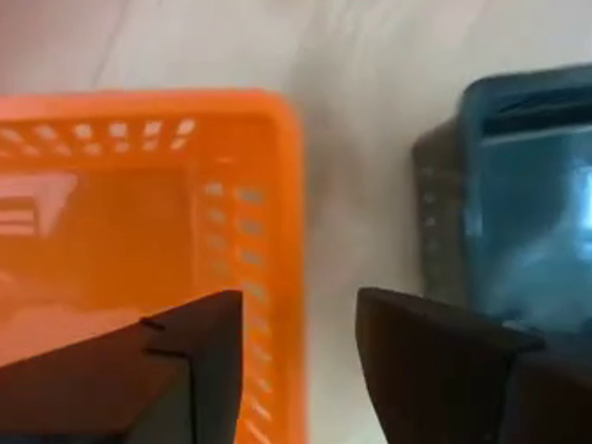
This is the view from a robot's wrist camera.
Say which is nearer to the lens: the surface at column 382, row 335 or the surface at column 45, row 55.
Between the surface at column 382, row 335 and the surface at column 45, row 55, the one closer to the camera is the surface at column 382, row 335.
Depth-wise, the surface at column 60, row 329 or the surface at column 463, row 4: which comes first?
Looking at the surface at column 60, row 329 and the surface at column 463, row 4, the camera sits closer to the surface at column 60, row 329.
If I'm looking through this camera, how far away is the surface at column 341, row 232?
The depth at the surface at column 341, row 232 is 205 mm.
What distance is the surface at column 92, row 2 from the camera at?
The surface at column 92, row 2 appears at a camera distance of 169 mm.
